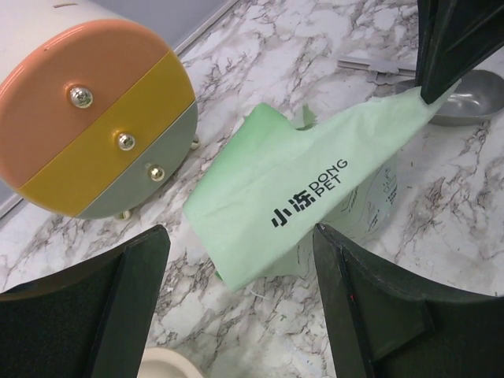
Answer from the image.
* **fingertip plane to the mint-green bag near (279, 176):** 7 cm
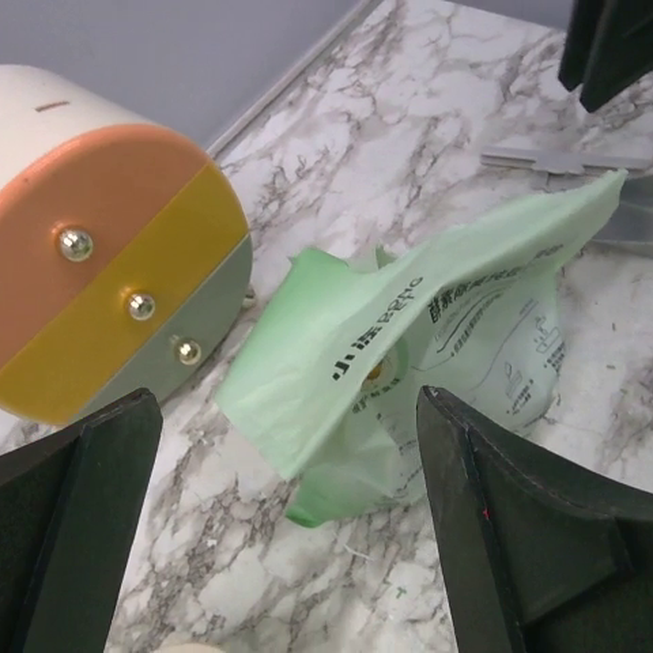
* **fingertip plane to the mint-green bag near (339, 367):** 5 cm
